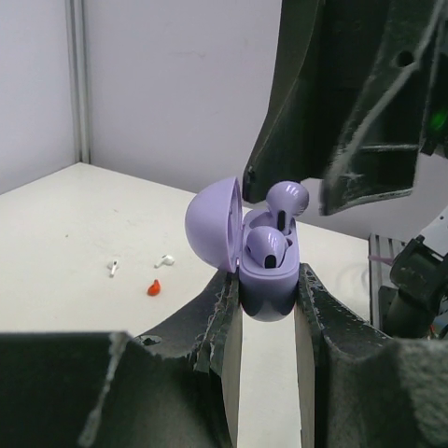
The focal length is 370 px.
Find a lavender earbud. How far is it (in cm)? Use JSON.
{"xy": [287, 200], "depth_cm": 13.3}
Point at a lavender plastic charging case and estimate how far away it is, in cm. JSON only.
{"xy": [217, 229], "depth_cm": 11.5}
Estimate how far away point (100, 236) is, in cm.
62.4
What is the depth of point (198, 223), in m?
0.117
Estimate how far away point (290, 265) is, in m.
0.119
